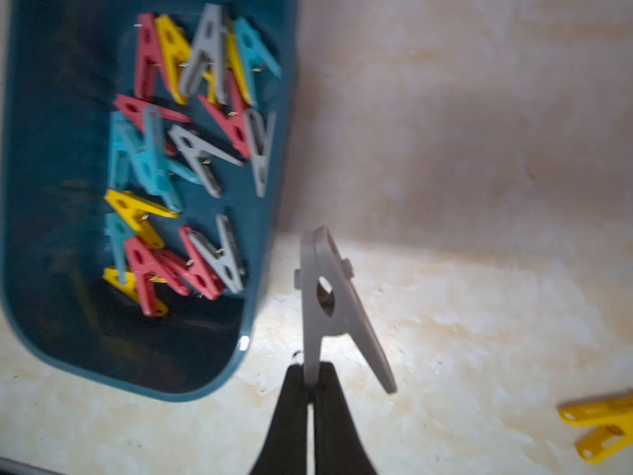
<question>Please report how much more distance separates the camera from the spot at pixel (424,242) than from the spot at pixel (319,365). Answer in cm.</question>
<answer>10.8</answer>
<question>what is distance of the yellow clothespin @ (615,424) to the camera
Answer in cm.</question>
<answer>18.2</answer>
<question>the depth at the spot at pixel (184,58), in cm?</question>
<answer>19.3</answer>
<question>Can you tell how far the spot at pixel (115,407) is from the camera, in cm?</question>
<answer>22.9</answer>
